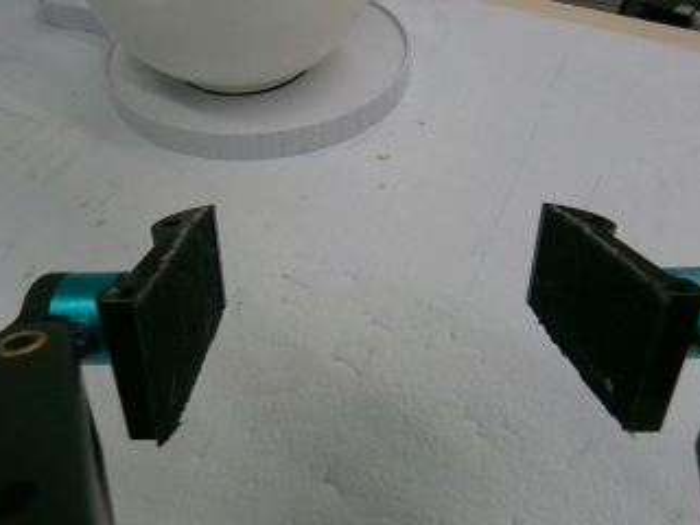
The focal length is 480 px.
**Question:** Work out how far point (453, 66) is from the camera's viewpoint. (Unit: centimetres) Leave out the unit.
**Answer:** 27.6

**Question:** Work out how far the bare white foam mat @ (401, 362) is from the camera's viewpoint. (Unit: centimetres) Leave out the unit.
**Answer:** 16.1

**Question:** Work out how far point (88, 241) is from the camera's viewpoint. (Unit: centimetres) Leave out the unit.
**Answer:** 18.8

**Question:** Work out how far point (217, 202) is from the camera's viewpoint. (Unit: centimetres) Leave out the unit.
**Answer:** 20.3

